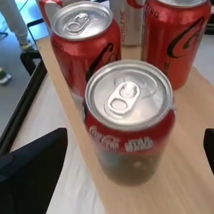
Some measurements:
- how far the red Coca-Cola can at column 128, row 120 from gripper fingers
- About 0.5 inches from the red Coca-Cola can at column 128, row 120.
